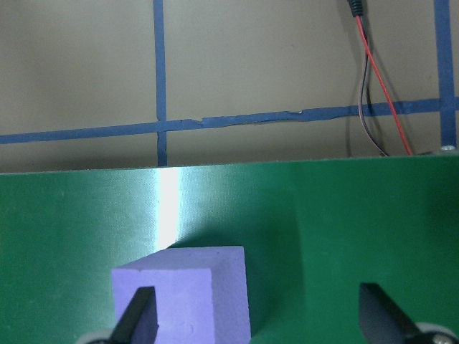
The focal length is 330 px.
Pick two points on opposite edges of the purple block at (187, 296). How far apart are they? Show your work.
Physical span ≈ 8.1 cm
Endpoints: (113, 300), (247, 294)
Span in the image = √((247 - 113)² + (300 - 294)²) = 134 px
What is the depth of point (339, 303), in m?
0.201
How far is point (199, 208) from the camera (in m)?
0.228
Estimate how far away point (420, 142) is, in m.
0.251
